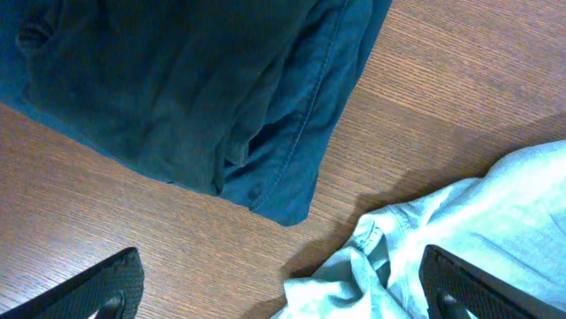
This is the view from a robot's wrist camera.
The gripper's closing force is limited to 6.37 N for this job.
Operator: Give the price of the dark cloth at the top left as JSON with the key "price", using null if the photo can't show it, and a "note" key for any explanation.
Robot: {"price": null, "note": "The price can't be told from the photo."}
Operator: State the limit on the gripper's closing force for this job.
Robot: 6.37 N
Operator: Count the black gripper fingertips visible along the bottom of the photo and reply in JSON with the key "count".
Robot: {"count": 2}
Operator: Which of these two is further from the camera: the spot at (128, 56), the spot at (411, 128)?
Robot: The spot at (411, 128).
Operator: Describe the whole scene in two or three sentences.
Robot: A crumpled dark navy cloth lies at the top left of a brown wood-grain surface, and a wrinkled light blue cloth lies at the bottom right. Two black gripper fingertips reach in from the bottom edge of the view.
